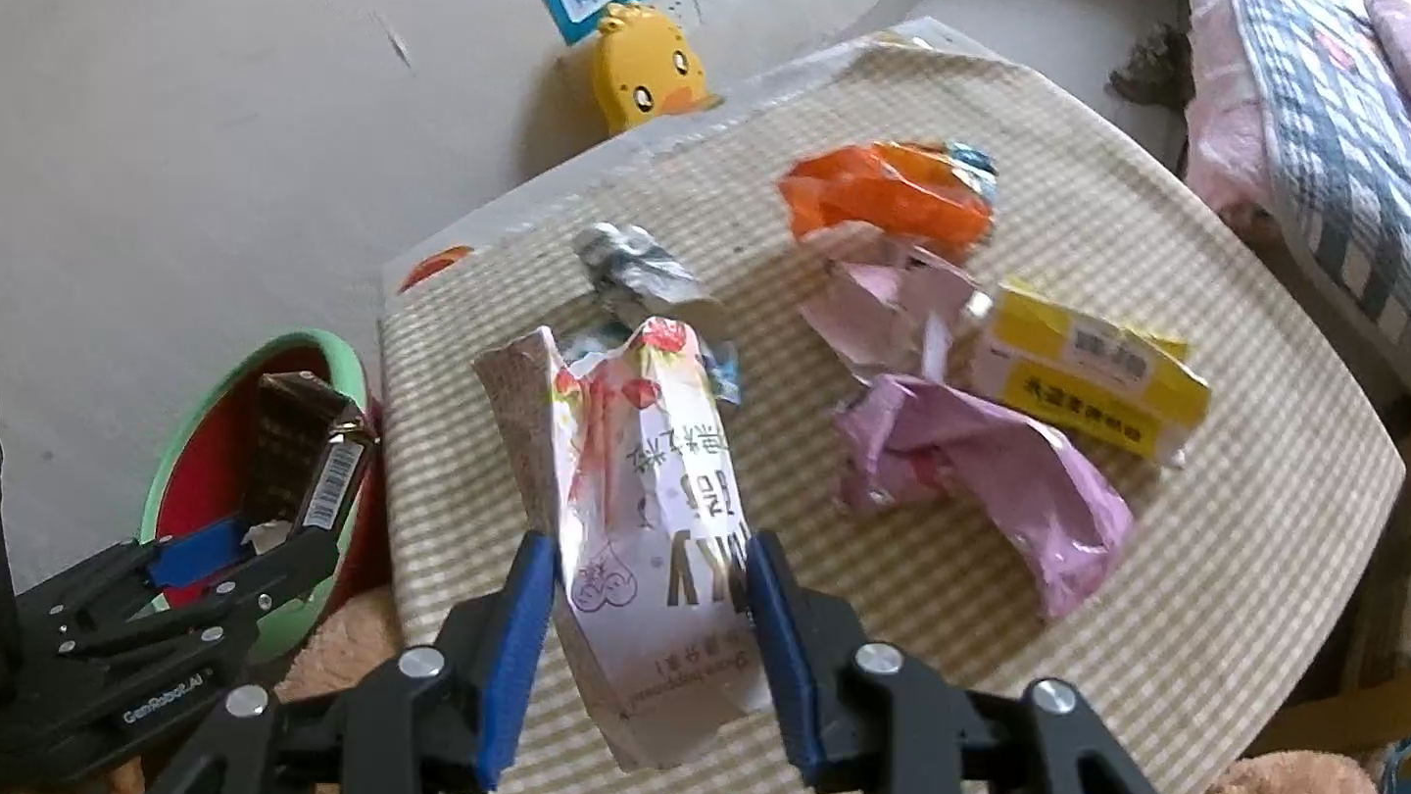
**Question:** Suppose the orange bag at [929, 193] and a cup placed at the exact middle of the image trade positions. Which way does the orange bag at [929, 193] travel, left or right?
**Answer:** left

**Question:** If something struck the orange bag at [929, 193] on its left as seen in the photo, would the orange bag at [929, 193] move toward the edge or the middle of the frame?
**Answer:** the edge

